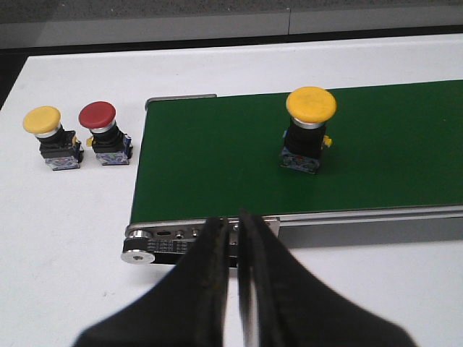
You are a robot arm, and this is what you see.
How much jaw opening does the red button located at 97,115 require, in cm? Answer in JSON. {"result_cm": 3.7}
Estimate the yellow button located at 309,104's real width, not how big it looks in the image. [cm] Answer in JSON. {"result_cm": 3.8}
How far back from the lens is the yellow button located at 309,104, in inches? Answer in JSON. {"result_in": 11.1}
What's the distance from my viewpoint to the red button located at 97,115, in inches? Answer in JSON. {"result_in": 14.9}
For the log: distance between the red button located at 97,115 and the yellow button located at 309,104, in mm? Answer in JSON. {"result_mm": 226}
